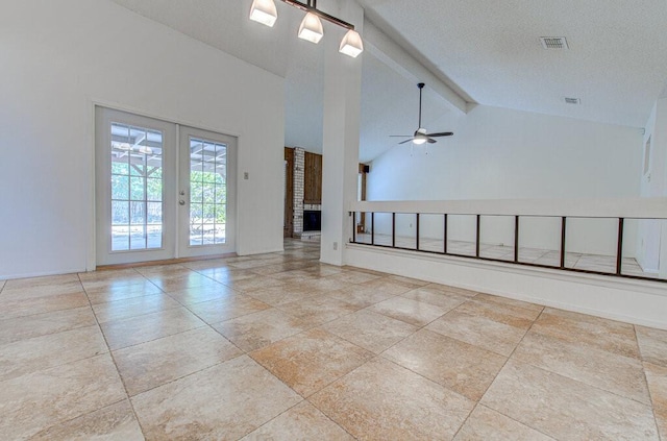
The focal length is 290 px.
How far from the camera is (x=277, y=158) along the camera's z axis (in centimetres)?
547

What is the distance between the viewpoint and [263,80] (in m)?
5.21

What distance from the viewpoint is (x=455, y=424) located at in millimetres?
1155

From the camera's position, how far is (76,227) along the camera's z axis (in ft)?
11.5

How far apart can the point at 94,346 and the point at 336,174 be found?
3.32 meters

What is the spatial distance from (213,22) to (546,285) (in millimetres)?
5196

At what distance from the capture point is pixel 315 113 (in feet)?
23.1

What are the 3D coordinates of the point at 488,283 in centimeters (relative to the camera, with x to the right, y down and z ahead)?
(161, 65, 304)

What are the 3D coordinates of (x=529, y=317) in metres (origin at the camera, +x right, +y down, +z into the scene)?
(1.59, 0.78, 2.37)

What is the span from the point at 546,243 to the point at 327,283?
5.84 metres

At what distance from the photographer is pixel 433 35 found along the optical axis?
4301mm

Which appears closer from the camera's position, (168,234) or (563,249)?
(563,249)

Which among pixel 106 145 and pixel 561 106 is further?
pixel 561 106

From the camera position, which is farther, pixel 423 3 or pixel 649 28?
pixel 423 3

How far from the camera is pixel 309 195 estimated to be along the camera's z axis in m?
9.31

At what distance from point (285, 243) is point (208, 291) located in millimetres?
4088

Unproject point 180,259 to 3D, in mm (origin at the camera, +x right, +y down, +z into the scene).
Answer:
(-2311, 584, 4438)

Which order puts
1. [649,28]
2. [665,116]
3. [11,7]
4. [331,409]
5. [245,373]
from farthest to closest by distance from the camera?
[665,116]
[11,7]
[649,28]
[245,373]
[331,409]

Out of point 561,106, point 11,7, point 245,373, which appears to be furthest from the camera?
point 561,106

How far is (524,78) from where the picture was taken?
464cm

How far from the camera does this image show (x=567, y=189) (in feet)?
20.8

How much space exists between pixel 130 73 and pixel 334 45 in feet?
9.21

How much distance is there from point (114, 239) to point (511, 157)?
26.7 ft
